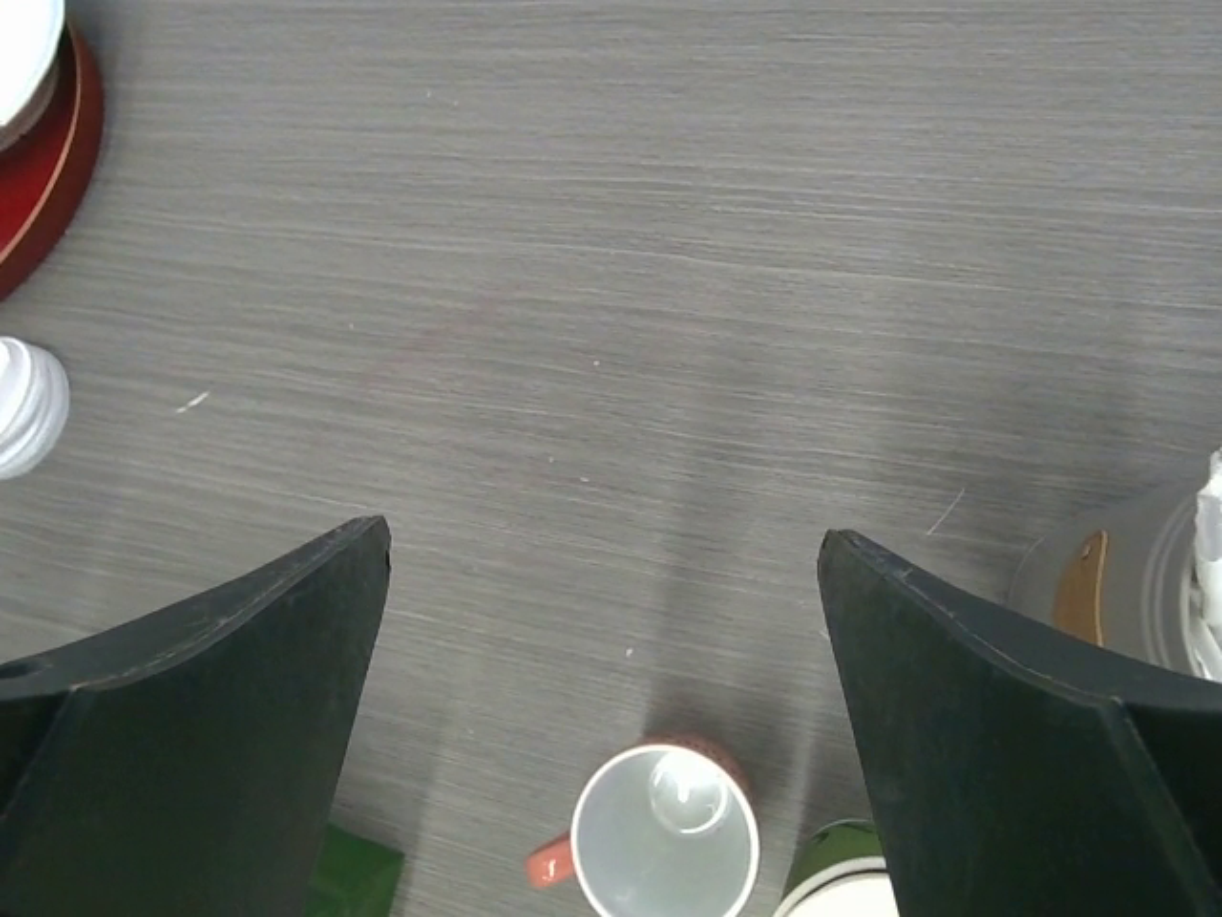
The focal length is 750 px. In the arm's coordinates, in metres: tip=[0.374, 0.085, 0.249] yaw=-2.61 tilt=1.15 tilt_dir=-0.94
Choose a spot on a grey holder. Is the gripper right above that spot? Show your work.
Grey holder: at (1146, 574)
Where the gripper would land: (708, 615)
Gap right in the image: about 0.139 m
Gap up in the image: about 0.002 m
Image right, in the arm's axes = (cos(yaw), sin(yaw)) = (cos(-2.61), sin(-2.61)) = (-0.862, -0.507)
Image up, in the arm's axes = (-sin(yaw), cos(yaw)) = (0.507, -0.862)
Move = gap right * image right + gap up * image up = 0.139 * (-0.862, -0.507) + 0.002 * (0.507, -0.862) = (-0.119, -0.072) m
New position = tip + move = (0.374, 0.085) + (-0.119, -0.072) = (0.255, 0.013) m
Distance to move = sqrt((-0.119)^2 + (-0.072)^2) = 0.139 m
Lined up (within 0.02 m)? 0.139 >= 0.02, so no
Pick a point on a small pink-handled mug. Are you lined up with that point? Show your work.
Small pink-handled mug: at (665, 831)
Where the gripper would land: (708, 615)
Gap right in the image: about -0.012 m
Gap up in the image: about -0.086 m
Image right, in the arm's axes = (cos(yaw), sin(yaw)) = (cos(-2.61), sin(-2.61)) = (-0.862, -0.507)
Image up, in the arm's axes = (-sin(yaw), cos(yaw)) = (0.507, -0.862)
Move = gap right * image right + gap up * image up = -0.012 * (-0.862, -0.507) + (-0.086) * (0.507, -0.862) = (-0.033, 0.080) m
New position = tip + move = (0.374, 0.085) + (-0.033, 0.080) = (0.341, 0.165) m
Distance to move = sqrt((-0.033)^2 + 0.080^2) = 0.087 m
Lined up (within 0.02 m)? 0.087 >= 0.02, so no
